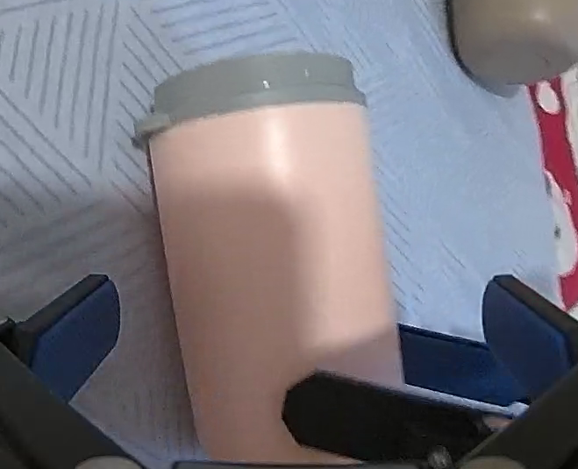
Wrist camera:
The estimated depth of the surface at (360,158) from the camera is 0.164 metres.
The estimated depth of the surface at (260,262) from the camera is 0.155 metres.
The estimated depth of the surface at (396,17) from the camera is 0.305 metres.
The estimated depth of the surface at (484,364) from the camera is 0.199 metres.
